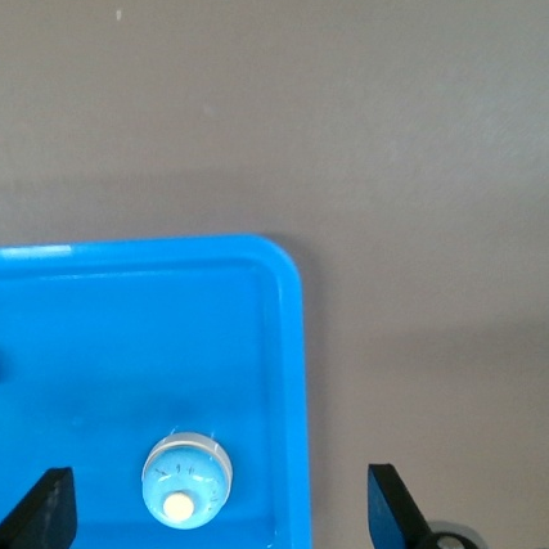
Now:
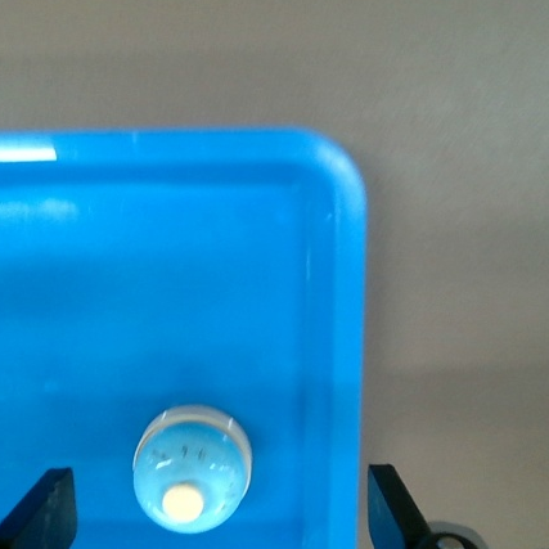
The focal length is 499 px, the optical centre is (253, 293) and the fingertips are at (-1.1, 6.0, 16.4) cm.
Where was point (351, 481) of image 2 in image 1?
[304, 486]
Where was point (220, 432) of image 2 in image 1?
[205, 453]
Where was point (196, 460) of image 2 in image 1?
[187, 475]
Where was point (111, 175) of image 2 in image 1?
[114, 267]
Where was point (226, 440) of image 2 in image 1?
[210, 458]
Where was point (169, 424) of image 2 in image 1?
[166, 448]
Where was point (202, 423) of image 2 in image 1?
[191, 447]
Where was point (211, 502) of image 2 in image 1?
[200, 505]
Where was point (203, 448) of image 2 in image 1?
[192, 466]
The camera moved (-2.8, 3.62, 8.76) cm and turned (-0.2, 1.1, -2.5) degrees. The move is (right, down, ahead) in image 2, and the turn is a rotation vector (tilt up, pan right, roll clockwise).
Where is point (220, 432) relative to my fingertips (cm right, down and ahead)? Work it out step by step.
In image 1: (205, 453)
Lens distortion: small
Without the rotation = (205, 453) rotated by (0.2, -1.1, 2.5) degrees = (188, 449)
Shift in x = 188 - 220 = -32 px
Pixels from centre = 188 - 253 = -65 px
Depth = (focal length * move right - pixels from centre * move ahead) / shift = (499 * (-2.8) - (-65) * 8.76) / (-32) = (-1397.2 - (-569.4)) / (-32) = -827.8 / (-32) = 25.9 cm
Right of the camera = (x - centre x) * depth / focal length = (220 - 253) * 25.9 / 499 = -1.7 cm
Down from the camera = (y - centre y) * depth / focal length = (432 - 293) * 25.9 / 499 = 7.2 cm
Offset = (right, down, depth) - fingertips = (-1.7, 7.2, 25.9) - (-1.1, 6.0, 16.4) = (-0.6, 1.2, 9.5) cm
Between the fingers? no
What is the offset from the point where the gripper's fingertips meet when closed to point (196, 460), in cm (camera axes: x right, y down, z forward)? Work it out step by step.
In image 1: (187, 475)
Lens distortion: small
Without the rotation = (187, 475) rotated by (0.2, -1.1, 2.5) degrees = (169, 470)
Shift in x = 169 - 196 = -27 px
Pixels from centre = 169 - 253 = -84 px
Depth = (focal length * move right - pixels from centre * move ahead) / shift = (499 * (-2.8) - (-84) * 8.76) / (-27) = (-1397.2 - (-735.84)) / (-27) = -661.36 / (-27) = 24.5 cm
Right of the camera = (x - centre x) * depth / focal length = (196 - 253) * 24.5 / 499 = -2.8 cm
Down from the camera = (y - centre y) * depth / focal length = (460 - 293) * 24.5 / 499 = 8.2 cm
Offset = (right, down, depth) - fingertips = (-2.8, 8.2, 24.5) - (-1.1, 6.0, 16.4) = (-1.7, 2.2, 8.1) cm
Between the fingers? no
